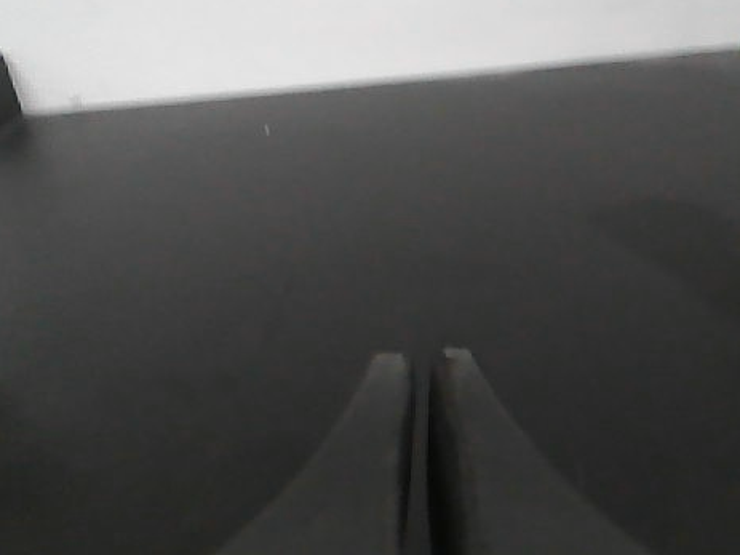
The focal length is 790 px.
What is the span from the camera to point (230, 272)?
1.709 ft

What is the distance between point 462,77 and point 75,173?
1.307 ft

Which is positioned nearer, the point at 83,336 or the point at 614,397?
the point at 614,397

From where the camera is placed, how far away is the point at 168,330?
1.540ft

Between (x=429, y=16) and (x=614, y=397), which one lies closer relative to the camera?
(x=614, y=397)

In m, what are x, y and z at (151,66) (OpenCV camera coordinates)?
(-0.234, -0.227, 0.850)

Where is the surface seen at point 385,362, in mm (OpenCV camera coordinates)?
(2, 12, 116)

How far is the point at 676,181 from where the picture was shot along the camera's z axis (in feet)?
1.882

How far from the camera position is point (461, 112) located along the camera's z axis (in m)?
0.742

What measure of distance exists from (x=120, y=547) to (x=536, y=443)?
0.586ft

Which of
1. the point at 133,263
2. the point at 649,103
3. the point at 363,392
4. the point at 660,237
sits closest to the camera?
the point at 363,392

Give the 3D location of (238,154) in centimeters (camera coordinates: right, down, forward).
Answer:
(-11.6, -11.0, 70.3)

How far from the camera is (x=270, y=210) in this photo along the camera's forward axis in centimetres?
59.8

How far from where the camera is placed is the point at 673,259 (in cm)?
48.0

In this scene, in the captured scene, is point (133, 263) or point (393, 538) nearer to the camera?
point (393, 538)

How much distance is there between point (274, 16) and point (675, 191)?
0.467 meters

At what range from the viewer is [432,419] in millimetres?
104

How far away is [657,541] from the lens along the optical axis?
0.309 meters

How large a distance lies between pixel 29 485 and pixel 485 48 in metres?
0.645

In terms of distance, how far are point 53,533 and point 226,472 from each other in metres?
0.071

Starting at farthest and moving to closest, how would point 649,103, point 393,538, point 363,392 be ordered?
1. point 649,103
2. point 363,392
3. point 393,538

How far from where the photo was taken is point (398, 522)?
3.01 inches
